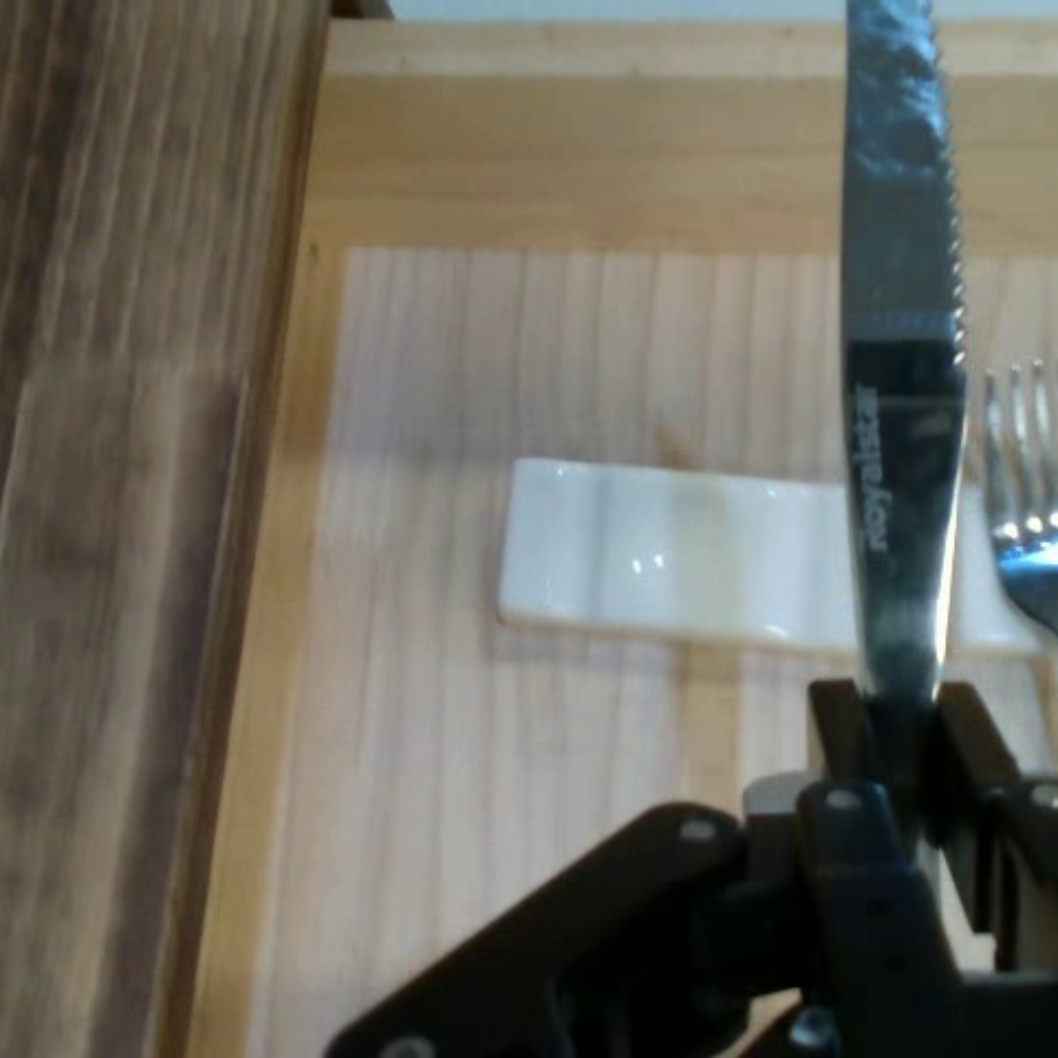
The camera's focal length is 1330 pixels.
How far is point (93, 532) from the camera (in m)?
0.28
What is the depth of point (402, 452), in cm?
38.6
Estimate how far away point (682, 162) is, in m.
0.35
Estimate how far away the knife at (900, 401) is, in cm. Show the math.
True size: about 1.4 cm
Opposite edges: (845, 403), (964, 400)
Apparent size = sqrt((964 - 845)^2 + (403 - 400)^2) = 119 px
Depth = focal length * true size / apparent size = 1330 * 1.4 / 119 = 15.6 cm
